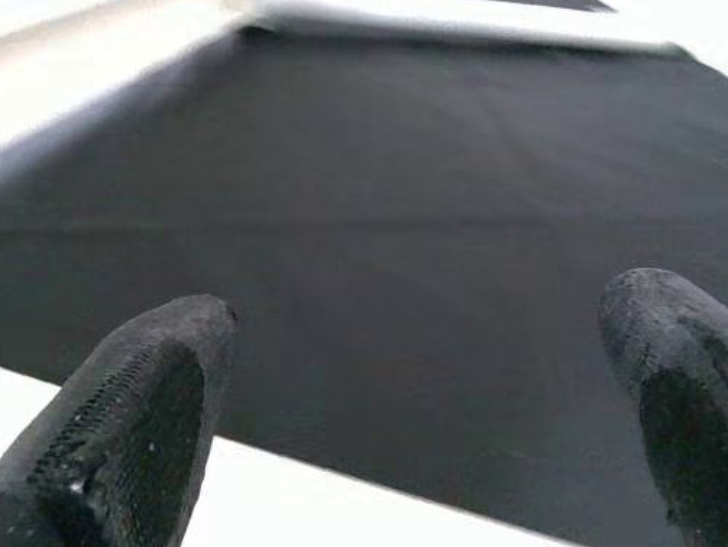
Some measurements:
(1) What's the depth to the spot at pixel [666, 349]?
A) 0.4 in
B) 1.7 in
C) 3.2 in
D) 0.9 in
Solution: C
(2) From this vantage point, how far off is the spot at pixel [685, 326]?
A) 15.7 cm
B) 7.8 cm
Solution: B
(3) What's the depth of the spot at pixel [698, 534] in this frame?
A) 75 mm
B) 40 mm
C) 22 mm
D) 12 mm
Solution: A
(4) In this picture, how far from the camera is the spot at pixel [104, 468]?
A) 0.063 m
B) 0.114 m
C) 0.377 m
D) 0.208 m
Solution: A
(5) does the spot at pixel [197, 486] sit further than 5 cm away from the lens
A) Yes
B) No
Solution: A
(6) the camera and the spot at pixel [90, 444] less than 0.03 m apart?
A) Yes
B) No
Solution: B
